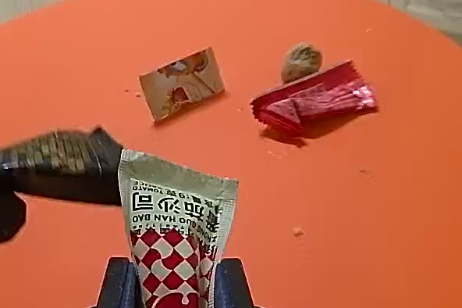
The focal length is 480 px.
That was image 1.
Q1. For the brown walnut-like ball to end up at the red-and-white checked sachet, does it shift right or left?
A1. left

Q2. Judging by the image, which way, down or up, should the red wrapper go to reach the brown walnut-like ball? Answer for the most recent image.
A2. up

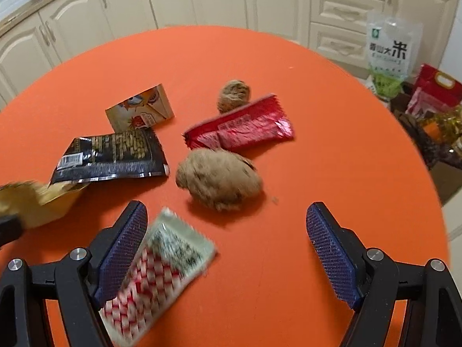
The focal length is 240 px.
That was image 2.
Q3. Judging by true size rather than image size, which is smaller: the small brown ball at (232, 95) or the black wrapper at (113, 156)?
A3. the small brown ball

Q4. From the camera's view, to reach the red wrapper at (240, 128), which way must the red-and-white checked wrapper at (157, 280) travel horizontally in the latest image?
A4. right

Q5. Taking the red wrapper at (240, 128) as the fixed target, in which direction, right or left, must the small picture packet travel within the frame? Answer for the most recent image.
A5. right

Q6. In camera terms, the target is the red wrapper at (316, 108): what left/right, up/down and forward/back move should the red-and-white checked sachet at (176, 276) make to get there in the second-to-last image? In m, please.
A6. 0.080m to the right, 0.055m up, 0.142m forward

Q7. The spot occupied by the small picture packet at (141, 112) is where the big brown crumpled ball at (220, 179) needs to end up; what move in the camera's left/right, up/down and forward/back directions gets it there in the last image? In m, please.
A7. 0.064m to the left, 0.043m up, 0.057m forward

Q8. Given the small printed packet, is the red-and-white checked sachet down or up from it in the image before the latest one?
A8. down

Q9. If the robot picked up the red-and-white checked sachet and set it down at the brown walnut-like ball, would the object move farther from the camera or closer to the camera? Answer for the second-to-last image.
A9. farther

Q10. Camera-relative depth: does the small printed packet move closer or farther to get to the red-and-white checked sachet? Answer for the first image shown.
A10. closer

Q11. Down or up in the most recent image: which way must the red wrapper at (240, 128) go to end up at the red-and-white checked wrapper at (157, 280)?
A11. down

